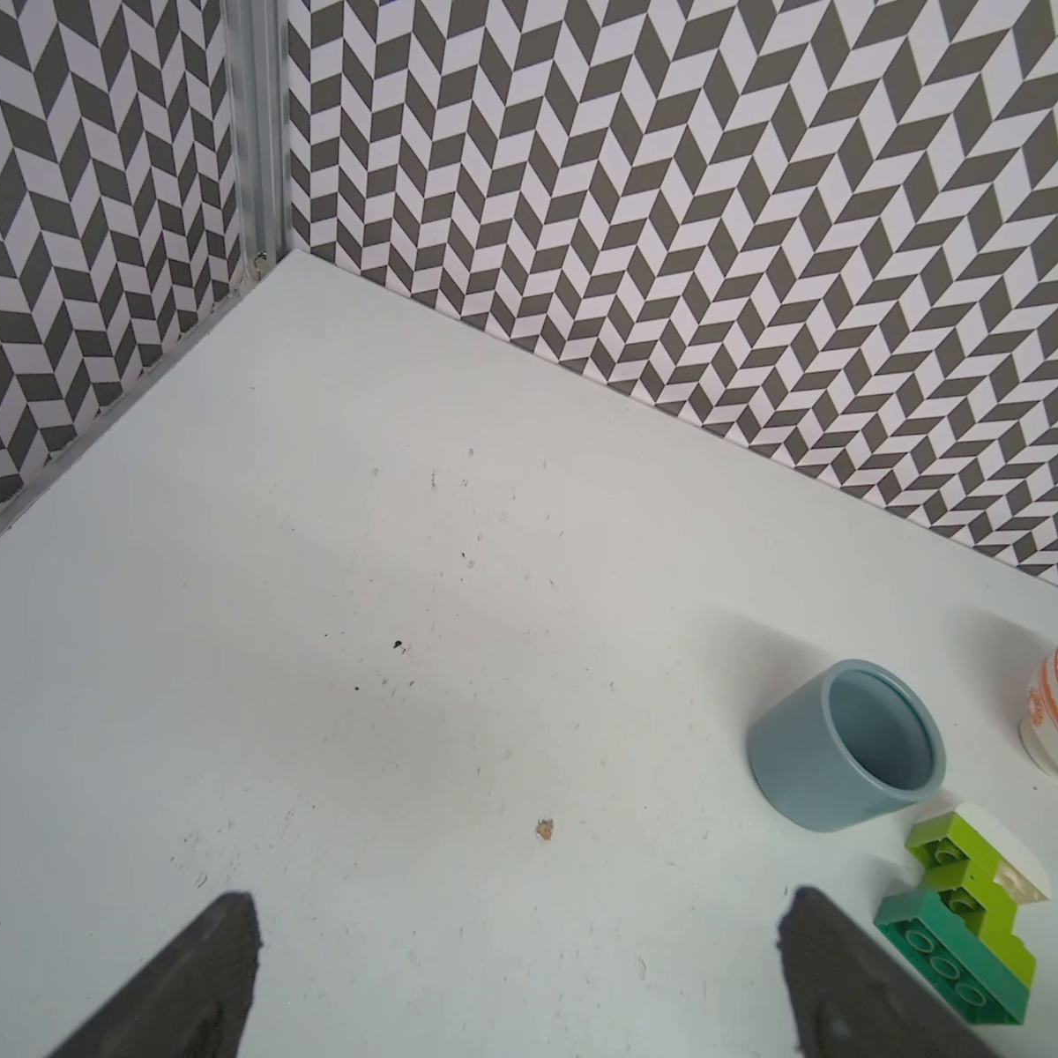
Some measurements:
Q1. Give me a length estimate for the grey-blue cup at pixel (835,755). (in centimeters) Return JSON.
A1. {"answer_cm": 9.9}

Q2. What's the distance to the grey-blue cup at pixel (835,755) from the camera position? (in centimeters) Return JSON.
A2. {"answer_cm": 31.1}

